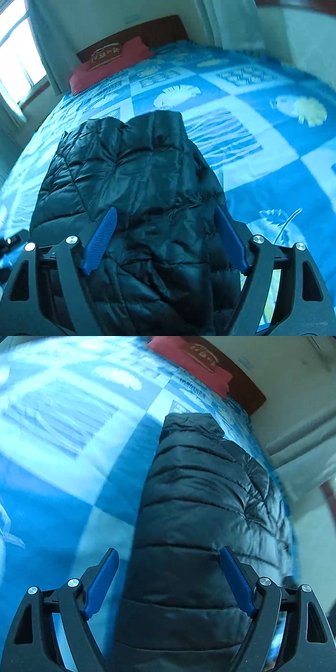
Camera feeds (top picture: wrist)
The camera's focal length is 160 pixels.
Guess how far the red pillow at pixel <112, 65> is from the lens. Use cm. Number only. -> 105.7
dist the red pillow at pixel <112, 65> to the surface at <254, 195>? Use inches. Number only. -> 54.0
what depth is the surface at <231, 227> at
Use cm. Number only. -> 8.1
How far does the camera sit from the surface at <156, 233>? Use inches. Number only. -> 5.0
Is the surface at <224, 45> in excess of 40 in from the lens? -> no
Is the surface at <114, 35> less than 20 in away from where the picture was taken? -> no
